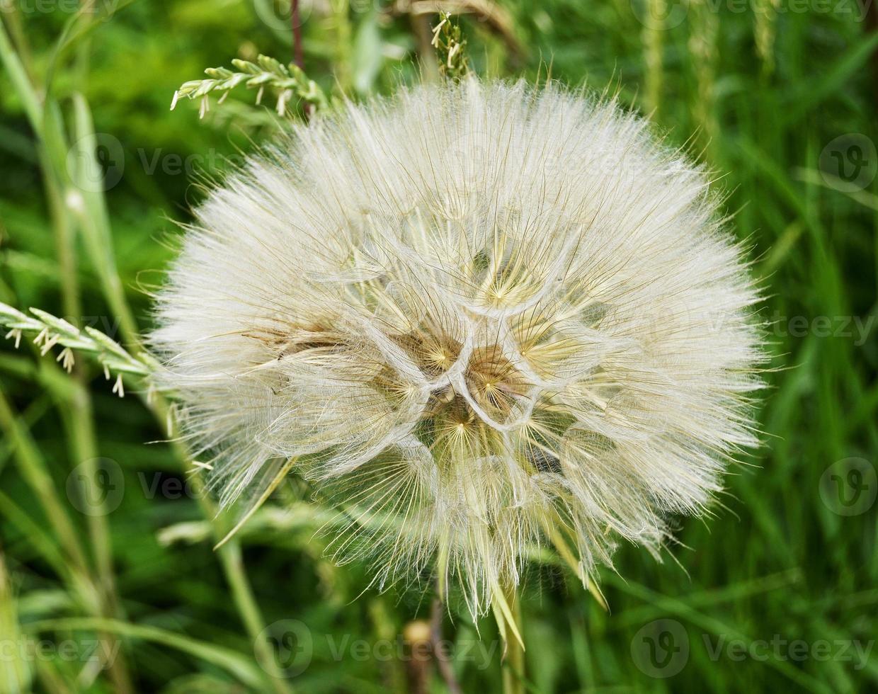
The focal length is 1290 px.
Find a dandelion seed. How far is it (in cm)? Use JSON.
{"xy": [468, 329], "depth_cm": 17.6}
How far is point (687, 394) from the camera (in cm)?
17.8
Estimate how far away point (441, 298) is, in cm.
17.6
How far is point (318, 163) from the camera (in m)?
0.182
